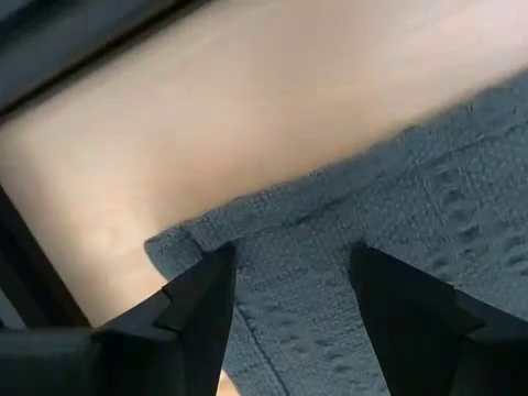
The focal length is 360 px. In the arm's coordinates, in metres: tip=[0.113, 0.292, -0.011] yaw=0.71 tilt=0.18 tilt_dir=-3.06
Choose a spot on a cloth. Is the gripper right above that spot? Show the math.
Cloth: at (477, 197)
Where the gripper would land: (300, 261)
Offset right in the picture ≈ 0.051 m
Offset up in the picture ≈ 0.021 m
Picture right, in the arm's axes = (cos(yaw), sin(yaw)) = (cos(0.71), sin(0.71)) = (0.758, 0.652)
Picture up, in the arm's axes = (-sin(yaw), cos(yaw)) = (-0.652, 0.758)
Move = offset right × picture right + offset up × picture up = 0.051 × (0.758, 0.652) + 0.021 × (-0.652, 0.758) = (0.025, 0.049) m
Goal = tip + move = (0.113, 0.292) + (0.025, 0.049) = (0.138, 0.341) m
Length of the move = √(0.025² + 0.049²) = 0.055 m
Lined up (within 0.02 m)? 0.055 ≥ 0.02, so no
